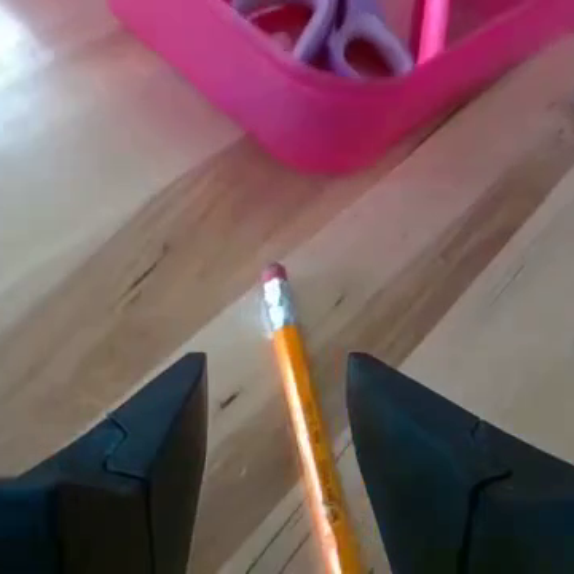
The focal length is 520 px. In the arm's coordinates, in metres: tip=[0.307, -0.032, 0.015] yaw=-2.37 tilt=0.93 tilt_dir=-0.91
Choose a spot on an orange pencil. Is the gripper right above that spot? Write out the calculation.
Orange pencil: at (300, 405)
Going straight down, the gripper lands at: (261, 419)
Offset right in the image: about 0.009 m
Offset up in the image: about 0.002 m
Image right, in the arm's axes = (cos(yaw), sin(yaw)) = (cos(-2.37), sin(-2.37)) = (-0.717, -0.697)
Image up, in the arm's axes = (-sin(yaw), cos(yaw)) = (0.697, -0.717)
Move = offset right * image right + offset up * image up = 0.009 * (-0.717, -0.697) + 0.002 * (0.697, -0.717) = (-0.005, -0.008) m
Target = tip + move = (0.307, -0.032) + (-0.005, -0.008) = (0.302, -0.040) m
Distance to move = sqrt((-0.005)^2 + (-0.008)^2) = 0.009 m
Lined up (within 0.02 m)? 0.009 < 0.02, so yes
